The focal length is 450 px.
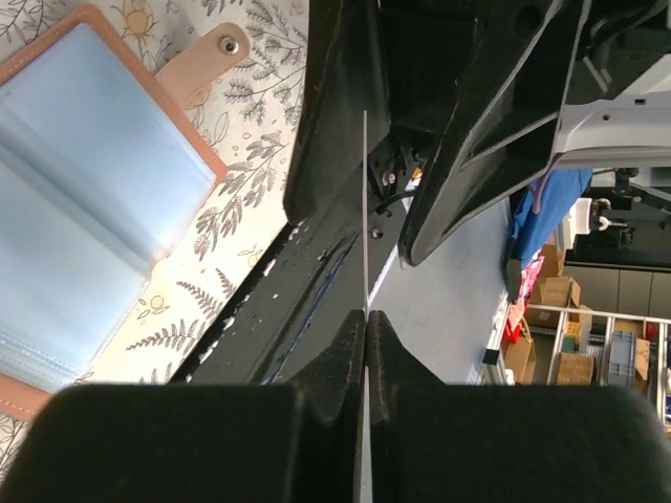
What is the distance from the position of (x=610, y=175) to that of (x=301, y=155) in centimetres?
136.5

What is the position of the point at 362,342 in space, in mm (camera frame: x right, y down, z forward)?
(7, 22, 110)

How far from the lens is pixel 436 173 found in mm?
138

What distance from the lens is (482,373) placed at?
0.773 m

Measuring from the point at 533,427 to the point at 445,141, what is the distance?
4.62 inches

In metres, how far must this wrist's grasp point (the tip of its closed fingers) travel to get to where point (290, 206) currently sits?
0.048

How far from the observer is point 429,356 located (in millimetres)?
571

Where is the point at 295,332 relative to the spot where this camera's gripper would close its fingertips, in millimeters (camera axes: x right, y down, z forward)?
(-41, 42, 200)

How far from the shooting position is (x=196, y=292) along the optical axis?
0.274 meters

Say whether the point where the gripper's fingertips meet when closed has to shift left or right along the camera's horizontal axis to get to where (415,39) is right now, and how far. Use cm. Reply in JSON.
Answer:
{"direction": "right", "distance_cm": 2.1}

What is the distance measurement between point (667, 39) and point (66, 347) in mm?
338

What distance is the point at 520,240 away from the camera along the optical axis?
87.5 cm

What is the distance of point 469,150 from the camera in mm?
142

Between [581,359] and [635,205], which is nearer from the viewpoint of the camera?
[635,205]

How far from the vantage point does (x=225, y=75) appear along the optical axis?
0.283m

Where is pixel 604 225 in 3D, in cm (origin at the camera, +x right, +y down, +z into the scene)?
(82.1, -7.9, 130.3)

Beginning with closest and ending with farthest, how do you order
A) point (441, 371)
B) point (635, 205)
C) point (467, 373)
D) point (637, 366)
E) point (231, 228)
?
1. point (231, 228)
2. point (441, 371)
3. point (467, 373)
4. point (635, 205)
5. point (637, 366)

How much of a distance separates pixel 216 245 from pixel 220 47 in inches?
4.45

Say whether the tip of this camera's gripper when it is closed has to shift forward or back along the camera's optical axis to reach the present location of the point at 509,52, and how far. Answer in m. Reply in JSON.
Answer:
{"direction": "back", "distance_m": 0.020}

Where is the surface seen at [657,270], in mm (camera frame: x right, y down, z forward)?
(3347, 200, 4366)

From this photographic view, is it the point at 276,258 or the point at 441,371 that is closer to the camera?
the point at 276,258

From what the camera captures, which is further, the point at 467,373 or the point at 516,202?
the point at 516,202

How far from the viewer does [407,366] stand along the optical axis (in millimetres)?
92

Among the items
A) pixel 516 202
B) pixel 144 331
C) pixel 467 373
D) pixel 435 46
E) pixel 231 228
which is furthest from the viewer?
pixel 516 202

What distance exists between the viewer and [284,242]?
13.16 inches

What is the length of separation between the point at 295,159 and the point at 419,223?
0.051 m

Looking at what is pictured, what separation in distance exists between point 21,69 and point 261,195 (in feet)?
0.483
